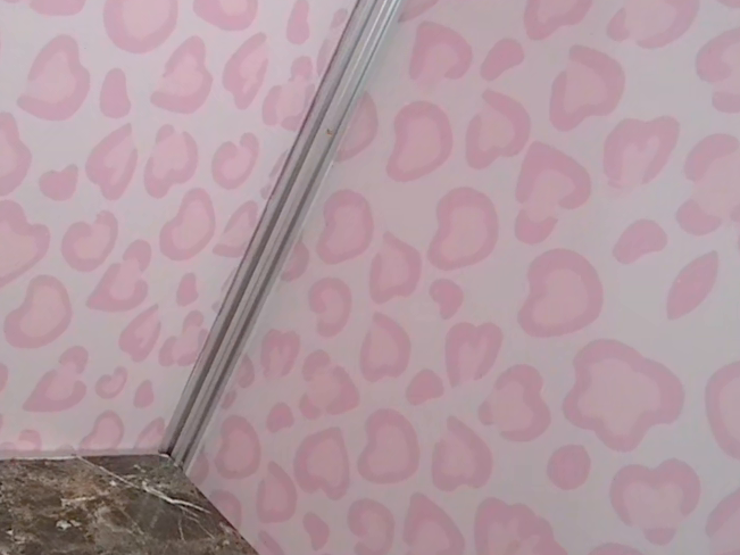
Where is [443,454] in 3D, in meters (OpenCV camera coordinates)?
(0.066, 0.161, 0.750)

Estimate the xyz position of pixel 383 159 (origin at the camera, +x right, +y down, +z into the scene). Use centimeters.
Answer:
(0.5, -10.6, 83.4)

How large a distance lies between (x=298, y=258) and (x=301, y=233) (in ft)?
0.08

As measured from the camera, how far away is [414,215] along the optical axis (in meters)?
0.81

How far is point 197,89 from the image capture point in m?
0.73

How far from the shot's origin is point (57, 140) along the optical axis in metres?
0.63

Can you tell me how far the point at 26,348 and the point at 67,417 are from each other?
10.4 cm

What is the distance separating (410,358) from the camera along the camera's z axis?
0.79 metres

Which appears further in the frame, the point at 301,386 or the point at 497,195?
the point at 301,386

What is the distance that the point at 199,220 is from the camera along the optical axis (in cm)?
78.9

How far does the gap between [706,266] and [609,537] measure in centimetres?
21.2

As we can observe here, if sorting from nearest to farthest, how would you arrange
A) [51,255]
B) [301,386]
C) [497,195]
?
1. [51,255]
2. [497,195]
3. [301,386]

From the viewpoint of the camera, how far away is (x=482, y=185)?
776 mm

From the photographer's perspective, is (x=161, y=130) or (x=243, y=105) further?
(x=243, y=105)

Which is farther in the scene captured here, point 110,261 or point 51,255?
point 110,261

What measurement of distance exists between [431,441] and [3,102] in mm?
475

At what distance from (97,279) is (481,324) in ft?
1.20

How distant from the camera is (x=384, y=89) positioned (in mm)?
847

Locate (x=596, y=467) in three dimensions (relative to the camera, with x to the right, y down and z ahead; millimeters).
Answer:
(184, 154, 684)

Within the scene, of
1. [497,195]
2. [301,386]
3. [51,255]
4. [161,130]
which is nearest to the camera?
[51,255]

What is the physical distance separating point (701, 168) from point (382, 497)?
0.37 meters

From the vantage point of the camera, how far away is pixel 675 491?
25.77 inches

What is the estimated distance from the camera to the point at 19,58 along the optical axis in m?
0.58
